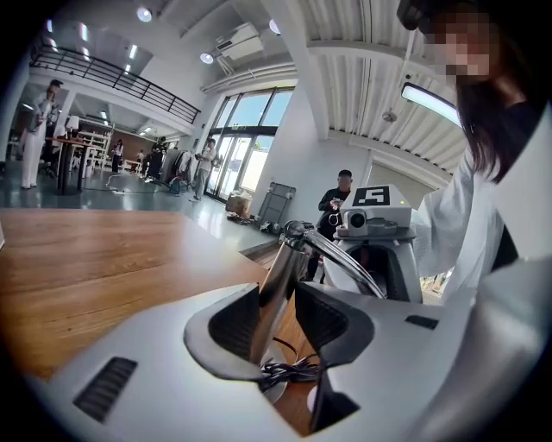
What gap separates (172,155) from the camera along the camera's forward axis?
4.55 metres

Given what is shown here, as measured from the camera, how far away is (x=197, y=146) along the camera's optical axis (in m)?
4.56

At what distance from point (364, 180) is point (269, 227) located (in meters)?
2.31

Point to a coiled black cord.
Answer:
(289, 372)

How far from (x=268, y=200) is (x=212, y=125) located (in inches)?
188.21

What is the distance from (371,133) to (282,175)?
223.7 cm

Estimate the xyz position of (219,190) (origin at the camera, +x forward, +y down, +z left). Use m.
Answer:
(4.511, -1.135, 2.105)

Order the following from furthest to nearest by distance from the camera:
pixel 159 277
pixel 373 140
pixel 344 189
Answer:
pixel 373 140
pixel 344 189
pixel 159 277

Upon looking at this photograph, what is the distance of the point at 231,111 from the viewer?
429.6cm

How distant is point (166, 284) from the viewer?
245 mm

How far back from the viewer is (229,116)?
14.237ft

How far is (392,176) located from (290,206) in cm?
251.5

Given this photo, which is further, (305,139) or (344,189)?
(305,139)

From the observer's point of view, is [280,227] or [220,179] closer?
[280,227]

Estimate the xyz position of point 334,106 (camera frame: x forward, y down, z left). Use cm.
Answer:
(181.3, -210.0, -105.4)

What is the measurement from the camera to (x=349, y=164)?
99.06 inches

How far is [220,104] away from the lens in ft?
14.52

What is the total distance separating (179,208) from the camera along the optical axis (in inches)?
92.97
